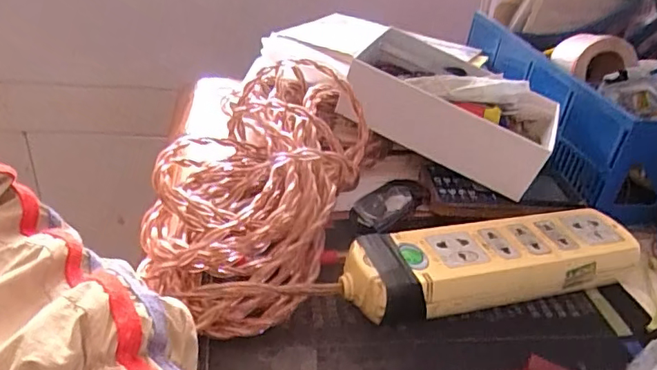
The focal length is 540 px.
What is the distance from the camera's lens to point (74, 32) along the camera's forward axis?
0.936 metres

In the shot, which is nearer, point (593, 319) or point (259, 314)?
point (259, 314)

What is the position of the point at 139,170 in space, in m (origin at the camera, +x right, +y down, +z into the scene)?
(-0.359, -0.027, 1.020)

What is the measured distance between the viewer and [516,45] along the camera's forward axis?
1.926 feet

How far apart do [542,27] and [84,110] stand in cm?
78.3

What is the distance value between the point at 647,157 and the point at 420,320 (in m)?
0.234

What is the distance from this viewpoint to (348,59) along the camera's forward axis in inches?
21.59

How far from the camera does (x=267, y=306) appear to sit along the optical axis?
1.046ft

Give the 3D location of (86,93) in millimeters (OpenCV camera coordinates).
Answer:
(-439, -166, 973)

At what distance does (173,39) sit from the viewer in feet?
3.150

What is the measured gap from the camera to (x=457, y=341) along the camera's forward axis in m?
0.327

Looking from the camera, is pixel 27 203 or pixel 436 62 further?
pixel 436 62

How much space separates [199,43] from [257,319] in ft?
2.539

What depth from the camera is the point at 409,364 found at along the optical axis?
30.9 centimetres

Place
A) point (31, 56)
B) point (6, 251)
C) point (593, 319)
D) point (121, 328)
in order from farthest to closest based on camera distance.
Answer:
point (31, 56) → point (593, 319) → point (6, 251) → point (121, 328)

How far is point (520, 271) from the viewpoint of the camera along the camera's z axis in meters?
0.345

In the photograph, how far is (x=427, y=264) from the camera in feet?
1.095

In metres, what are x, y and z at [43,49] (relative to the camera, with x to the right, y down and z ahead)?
(-0.498, -0.237, 0.938)

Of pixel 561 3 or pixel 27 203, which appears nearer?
pixel 27 203

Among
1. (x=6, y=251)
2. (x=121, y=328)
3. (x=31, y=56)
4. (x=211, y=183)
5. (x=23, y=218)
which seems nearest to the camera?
(x=121, y=328)

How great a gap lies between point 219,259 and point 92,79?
2.539ft

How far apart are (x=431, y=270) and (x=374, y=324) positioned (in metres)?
0.048

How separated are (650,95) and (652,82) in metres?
0.010
